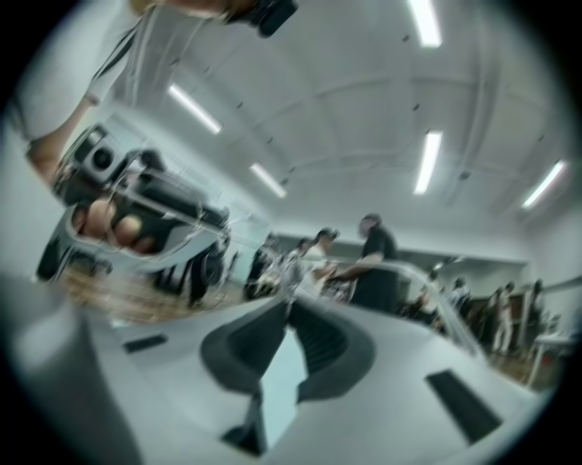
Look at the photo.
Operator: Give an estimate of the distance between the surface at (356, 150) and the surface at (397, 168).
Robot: 1.00 m
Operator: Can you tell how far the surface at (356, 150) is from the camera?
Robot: 2.60 m
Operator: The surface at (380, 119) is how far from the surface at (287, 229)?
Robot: 3.90 m
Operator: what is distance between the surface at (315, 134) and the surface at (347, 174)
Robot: 1.33 m
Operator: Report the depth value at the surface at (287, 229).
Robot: 4.72 m
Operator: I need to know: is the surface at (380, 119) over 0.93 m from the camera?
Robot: Yes
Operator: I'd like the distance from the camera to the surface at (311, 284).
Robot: 1.49 m
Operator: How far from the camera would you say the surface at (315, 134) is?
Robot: 2.57 m
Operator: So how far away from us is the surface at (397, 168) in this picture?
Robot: 2.43 m
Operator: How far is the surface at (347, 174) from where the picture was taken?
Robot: 3.27 m
